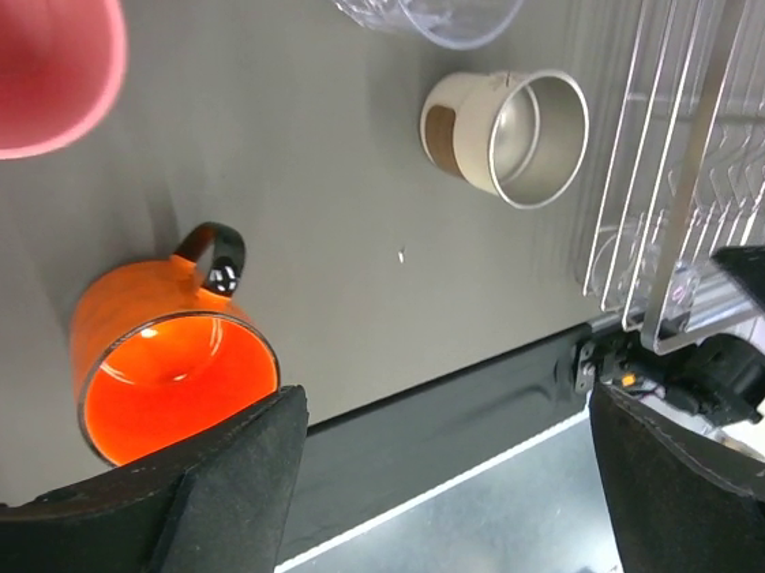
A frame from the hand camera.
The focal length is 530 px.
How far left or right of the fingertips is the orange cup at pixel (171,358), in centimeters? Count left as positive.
+16.4

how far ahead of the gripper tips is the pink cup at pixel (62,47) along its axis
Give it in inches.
5.7

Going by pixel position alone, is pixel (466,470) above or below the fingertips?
below

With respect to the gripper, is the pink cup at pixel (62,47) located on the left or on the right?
left

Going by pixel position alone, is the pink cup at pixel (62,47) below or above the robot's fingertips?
above

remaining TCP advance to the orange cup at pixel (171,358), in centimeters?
10.6

